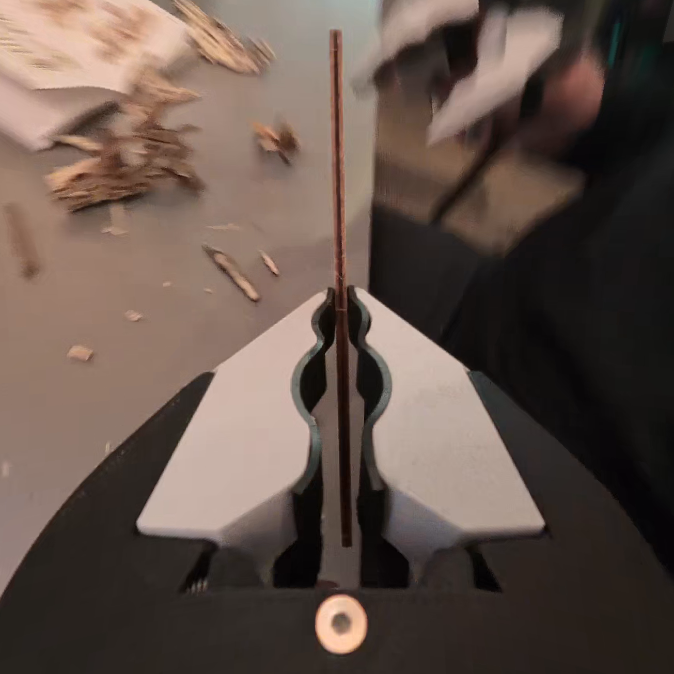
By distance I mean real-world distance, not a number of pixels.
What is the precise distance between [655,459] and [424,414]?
0.157 m

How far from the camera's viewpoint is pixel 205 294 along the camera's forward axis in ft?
0.951

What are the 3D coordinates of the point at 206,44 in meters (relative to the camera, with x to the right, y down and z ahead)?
(-0.120, -0.269, 0.384)

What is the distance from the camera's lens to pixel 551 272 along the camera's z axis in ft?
0.834

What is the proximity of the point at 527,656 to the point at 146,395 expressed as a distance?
0.246 m

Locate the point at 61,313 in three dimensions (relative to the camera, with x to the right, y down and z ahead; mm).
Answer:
(-166, -14, 254)

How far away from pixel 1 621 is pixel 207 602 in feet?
0.089

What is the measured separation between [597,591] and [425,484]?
0.086 ft

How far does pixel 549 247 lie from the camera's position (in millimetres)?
270

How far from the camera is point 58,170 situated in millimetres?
289

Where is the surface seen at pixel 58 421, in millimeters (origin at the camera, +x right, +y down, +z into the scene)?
(-152, 46, 231)

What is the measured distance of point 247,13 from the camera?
0.429m

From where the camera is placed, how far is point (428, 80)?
27.9cm

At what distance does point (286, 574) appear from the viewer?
0.782 ft

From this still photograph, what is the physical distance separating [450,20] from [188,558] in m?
0.297

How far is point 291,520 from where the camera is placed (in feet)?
0.232

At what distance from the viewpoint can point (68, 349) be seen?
0.247 m
